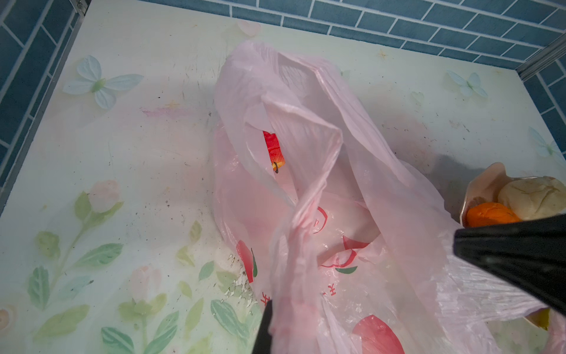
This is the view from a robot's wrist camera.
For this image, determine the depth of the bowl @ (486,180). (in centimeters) 34.9 centimeters, roughly.
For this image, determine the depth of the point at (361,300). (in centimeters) 29.3 centimeters, roughly.
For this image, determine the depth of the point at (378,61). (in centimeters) 50.5 centimeters, roughly.
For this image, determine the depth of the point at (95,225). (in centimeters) 27.8 centimeters, roughly.
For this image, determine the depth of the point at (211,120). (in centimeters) 36.6 centimeters, roughly.
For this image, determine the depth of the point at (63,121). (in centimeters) 31.9 centimeters, roughly.
